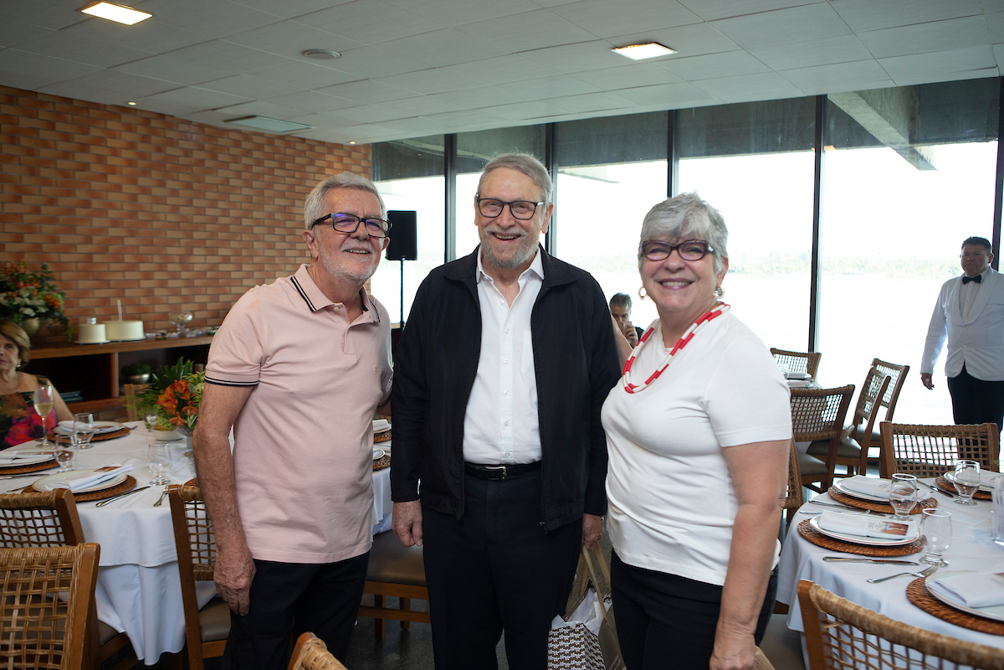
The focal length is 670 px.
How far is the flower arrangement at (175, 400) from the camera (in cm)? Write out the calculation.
Opposite edges: (182, 357), (167, 429)
Real size ≈ 30.4 cm
Size in pixels = sqrt((182 - 167)^2 + (429 - 357)^2) = 74 px
Depth = focal length * real size / size in pixels = 670 * 30.4 / 74 = 275.2 cm
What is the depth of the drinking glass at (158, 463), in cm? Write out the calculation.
Opposite edges: (159, 441), (159, 485)
Real size ≈ 18.4 cm
Size in pixels = 485 - 441 = 44 px
Depth = focal length * real size / size in pixels = 670 * 18.4 / 44 = 280.2 cm
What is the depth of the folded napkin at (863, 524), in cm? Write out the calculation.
Opposite edges: (821, 520), (917, 530)
Real size ≈ 31.0 cm
Size in pixels = sqrt((917 - 821)^2 + (530 - 520)^2) = 97 px
Depth = focal length * real size / size in pixels = 670 * 31.0 / 97 = 214.1 cm
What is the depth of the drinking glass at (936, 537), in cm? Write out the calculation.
Opposite edges: (936, 508), (936, 565)
Real size ≈ 16.1 cm
Size in pixels = 565 - 508 = 57 px
Depth = focal length * real size / size in pixels = 670 * 16.1 / 57 = 189.2 cm
